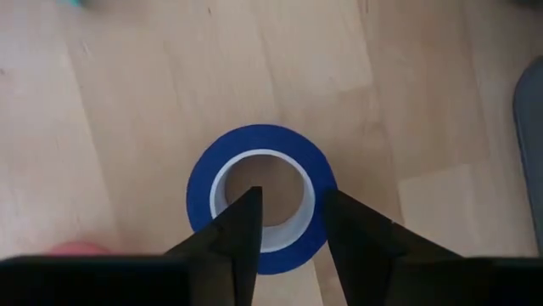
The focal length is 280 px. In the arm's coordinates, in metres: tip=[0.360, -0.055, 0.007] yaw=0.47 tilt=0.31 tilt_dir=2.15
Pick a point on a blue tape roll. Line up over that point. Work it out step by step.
Blue tape roll: pixel (293, 240)
Spot straight below the gripper: (295, 188)
Offset right in the picture ≈ -0.001 m
Offset up in the picture ≈ -0.016 m
Picture right, in the arm's axes = (cos(yaw), sin(yaw)) = (cos(0.47), sin(0.47)) = (0.892, 0.453)
Picture up, in the arm's axes = (-sin(yaw), cos(yaw)) = (-0.453, 0.892)
Move = offset right * picture right + offset up * picture up = -0.001 * (0.892, 0.453) + (-0.016) * (-0.453, 0.892) = (0.006, -0.015) m
Target = tip + move = (0.360, -0.055) + (0.006, -0.015) = (0.366, -0.070) m
Distance to move = sqrt(0.006^2 + (-0.015)^2) = 0.016 m
Lined up already (within 0.02 m)? 0.016 < 0.02, so yes
